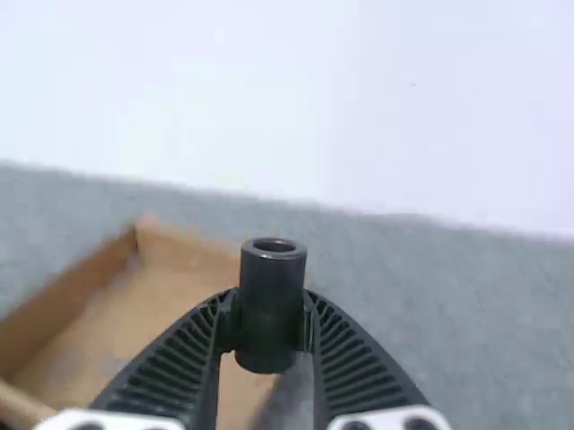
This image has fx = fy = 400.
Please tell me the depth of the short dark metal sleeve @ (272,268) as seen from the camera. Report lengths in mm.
Approx. 110 mm.
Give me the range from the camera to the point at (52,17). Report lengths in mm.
Approx. 412 mm.
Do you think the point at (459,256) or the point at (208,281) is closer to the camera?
The point at (208,281).
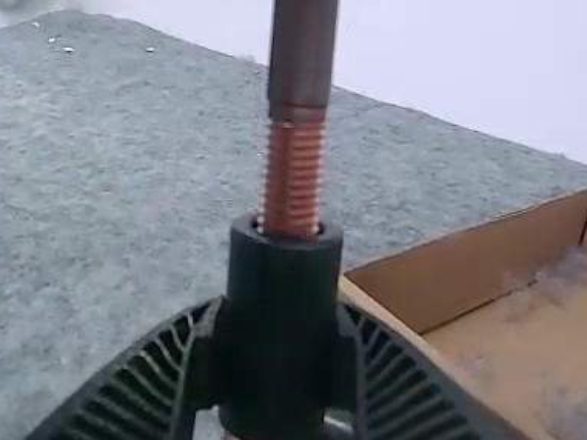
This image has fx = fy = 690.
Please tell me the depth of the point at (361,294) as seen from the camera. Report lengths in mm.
Approx. 231 mm.
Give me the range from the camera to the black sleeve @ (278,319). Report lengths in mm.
Approx. 114 mm.
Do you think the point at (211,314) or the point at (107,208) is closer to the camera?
The point at (211,314).
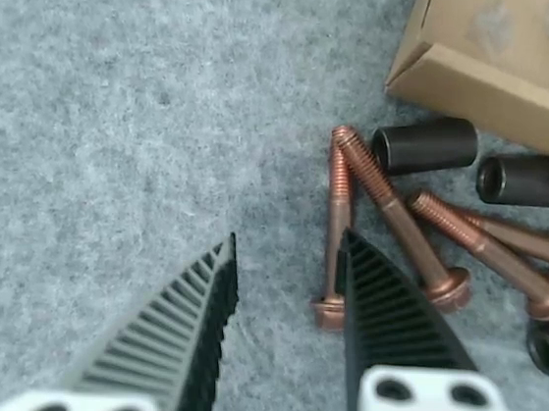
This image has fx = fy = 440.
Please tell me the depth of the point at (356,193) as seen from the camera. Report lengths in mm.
Approx. 166 mm.
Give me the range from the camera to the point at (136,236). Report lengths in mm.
Approx. 165 mm.
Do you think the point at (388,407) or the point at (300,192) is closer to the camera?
The point at (388,407).
